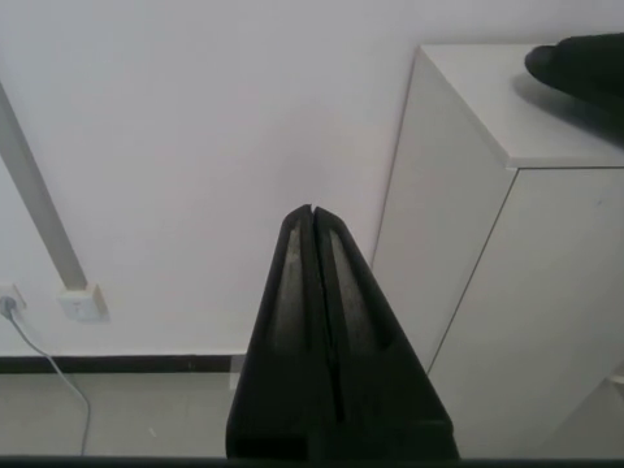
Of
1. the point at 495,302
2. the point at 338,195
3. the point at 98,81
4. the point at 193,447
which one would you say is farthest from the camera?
the point at 193,447

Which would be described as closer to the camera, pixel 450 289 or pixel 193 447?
pixel 450 289

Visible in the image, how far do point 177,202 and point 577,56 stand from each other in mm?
579

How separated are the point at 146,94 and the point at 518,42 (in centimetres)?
53.0

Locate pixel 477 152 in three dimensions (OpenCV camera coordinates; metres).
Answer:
(0.155, -0.077, 0.416)

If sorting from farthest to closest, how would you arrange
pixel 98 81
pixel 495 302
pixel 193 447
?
pixel 193 447, pixel 98 81, pixel 495 302

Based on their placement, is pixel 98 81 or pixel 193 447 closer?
pixel 98 81

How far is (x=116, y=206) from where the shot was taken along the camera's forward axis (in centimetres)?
71.4

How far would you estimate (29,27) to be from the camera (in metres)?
0.533

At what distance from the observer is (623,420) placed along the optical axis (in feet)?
2.914

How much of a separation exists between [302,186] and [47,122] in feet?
1.336

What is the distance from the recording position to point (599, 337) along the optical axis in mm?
554

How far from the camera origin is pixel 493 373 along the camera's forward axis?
1.939ft

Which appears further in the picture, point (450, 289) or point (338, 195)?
point (338, 195)

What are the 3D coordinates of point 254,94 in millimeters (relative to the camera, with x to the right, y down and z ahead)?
(-86, -204, 618)

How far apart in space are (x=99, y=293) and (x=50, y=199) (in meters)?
0.233

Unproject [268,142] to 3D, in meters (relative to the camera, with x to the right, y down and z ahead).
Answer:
(-0.070, -0.143, 0.666)

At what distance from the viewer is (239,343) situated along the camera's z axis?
3.250ft

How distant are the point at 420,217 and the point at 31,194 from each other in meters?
0.613

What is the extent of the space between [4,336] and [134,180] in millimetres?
565

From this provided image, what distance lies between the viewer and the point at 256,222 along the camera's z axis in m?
0.765

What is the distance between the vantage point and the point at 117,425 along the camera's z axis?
3.064 ft

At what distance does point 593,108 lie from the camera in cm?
44.2
